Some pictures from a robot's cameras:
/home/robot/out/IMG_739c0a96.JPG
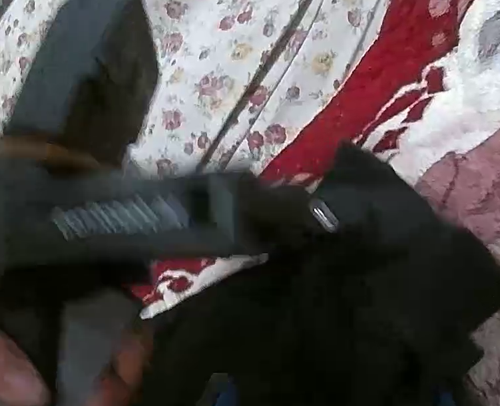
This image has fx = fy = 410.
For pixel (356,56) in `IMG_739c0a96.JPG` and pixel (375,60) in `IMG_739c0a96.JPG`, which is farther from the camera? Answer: pixel (356,56) in `IMG_739c0a96.JPG`
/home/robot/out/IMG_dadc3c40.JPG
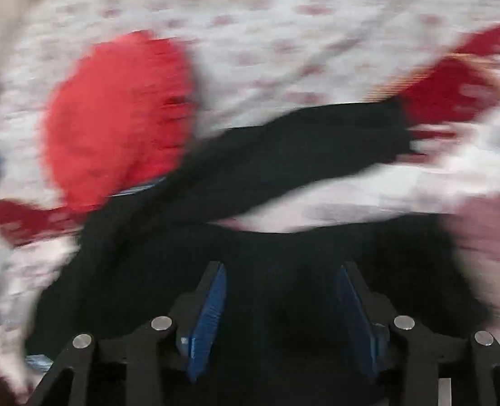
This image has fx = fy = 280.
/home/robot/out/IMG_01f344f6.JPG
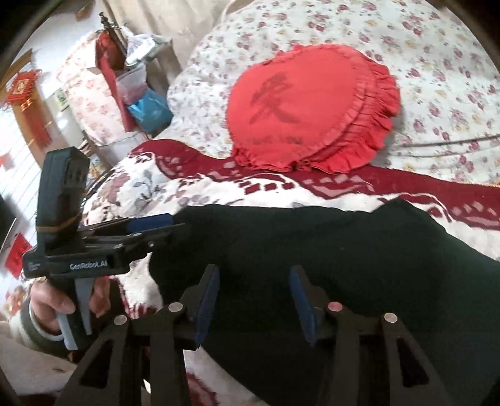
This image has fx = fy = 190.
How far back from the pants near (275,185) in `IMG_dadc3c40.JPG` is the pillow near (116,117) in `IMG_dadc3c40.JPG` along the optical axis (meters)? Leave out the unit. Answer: 0.113
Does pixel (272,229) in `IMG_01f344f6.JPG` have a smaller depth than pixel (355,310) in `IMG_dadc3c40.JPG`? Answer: No.
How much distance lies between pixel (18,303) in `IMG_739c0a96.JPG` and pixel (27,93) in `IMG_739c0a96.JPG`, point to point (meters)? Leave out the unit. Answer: 0.069
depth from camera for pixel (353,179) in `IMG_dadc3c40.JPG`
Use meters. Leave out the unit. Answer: 0.290
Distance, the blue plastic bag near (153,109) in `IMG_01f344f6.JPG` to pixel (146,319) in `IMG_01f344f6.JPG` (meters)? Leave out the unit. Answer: 1.180
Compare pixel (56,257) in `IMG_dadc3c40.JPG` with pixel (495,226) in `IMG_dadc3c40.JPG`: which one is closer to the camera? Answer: pixel (495,226) in `IMG_dadc3c40.JPG`
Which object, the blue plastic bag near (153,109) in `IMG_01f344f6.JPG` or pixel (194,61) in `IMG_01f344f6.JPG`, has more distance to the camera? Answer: blue plastic bag near (153,109) in `IMG_01f344f6.JPG`
